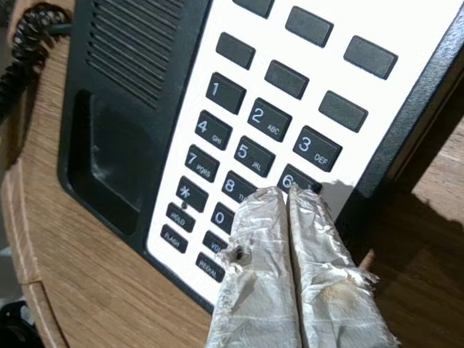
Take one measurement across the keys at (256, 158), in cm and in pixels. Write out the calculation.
Real size ≈ 1.5 cm
Opposite edges: (237, 146), (270, 167)
Apparent size = √((270 − 237)² + (167 − 146)²) = 39 px
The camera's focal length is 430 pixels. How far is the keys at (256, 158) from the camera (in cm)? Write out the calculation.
Depth = focal length × real size / apparent size = 430 × 1.5 / 39 = 16.5 cm
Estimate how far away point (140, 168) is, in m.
0.202
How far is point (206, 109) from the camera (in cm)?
15.9
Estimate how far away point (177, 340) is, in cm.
24.9
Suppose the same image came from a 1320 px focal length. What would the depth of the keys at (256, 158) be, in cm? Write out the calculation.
Depth = focal length × real size / apparent size = 1320 × 1.5 / 39 = 50.8 cm
